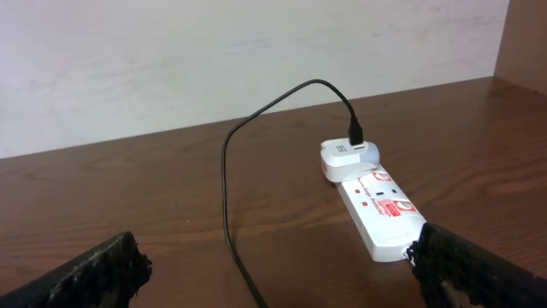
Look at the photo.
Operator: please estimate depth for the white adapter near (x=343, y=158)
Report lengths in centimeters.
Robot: 33.1
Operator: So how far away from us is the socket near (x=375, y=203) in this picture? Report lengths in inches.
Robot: 11.7
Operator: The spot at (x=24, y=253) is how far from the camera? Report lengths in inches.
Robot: 13.9
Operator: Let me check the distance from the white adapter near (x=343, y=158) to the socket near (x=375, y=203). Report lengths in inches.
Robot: 2.5
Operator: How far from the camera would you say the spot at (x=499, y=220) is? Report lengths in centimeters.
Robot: 28.7
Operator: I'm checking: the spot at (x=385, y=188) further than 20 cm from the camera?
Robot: Yes
